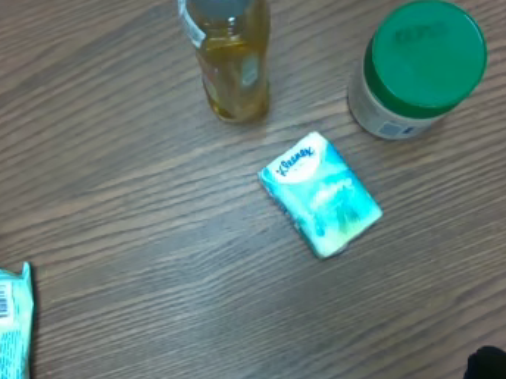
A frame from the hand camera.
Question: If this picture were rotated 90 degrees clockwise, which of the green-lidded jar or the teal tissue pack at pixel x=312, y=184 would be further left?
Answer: The teal tissue pack.

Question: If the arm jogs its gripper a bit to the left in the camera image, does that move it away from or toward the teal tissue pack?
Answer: Away from.

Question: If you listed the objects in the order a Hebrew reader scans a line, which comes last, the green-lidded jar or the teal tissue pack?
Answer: The teal tissue pack.

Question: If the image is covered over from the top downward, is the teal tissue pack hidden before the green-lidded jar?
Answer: No.

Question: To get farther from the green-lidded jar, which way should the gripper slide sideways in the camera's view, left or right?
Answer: Left.

